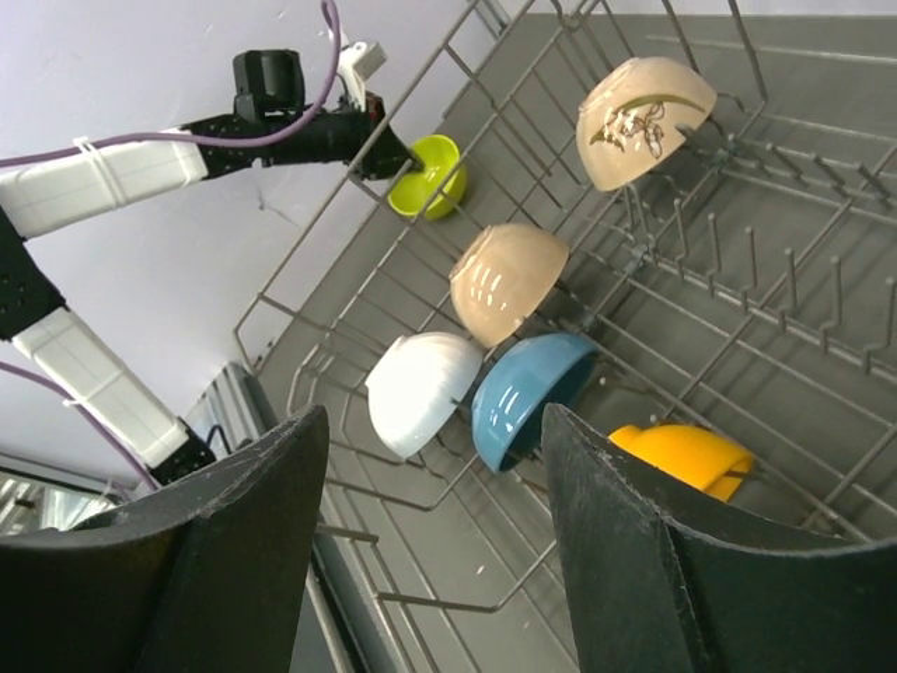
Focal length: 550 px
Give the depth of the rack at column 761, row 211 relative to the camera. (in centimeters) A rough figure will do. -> 44 cm
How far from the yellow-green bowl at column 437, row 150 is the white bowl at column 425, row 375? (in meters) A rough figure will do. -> 0.39 m
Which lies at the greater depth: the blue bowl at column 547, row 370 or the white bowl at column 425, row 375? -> the white bowl
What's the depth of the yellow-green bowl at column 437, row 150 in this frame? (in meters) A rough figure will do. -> 0.72 m
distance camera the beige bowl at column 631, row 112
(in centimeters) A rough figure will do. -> 42 cm
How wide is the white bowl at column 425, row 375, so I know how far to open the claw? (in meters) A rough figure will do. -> 0.11 m
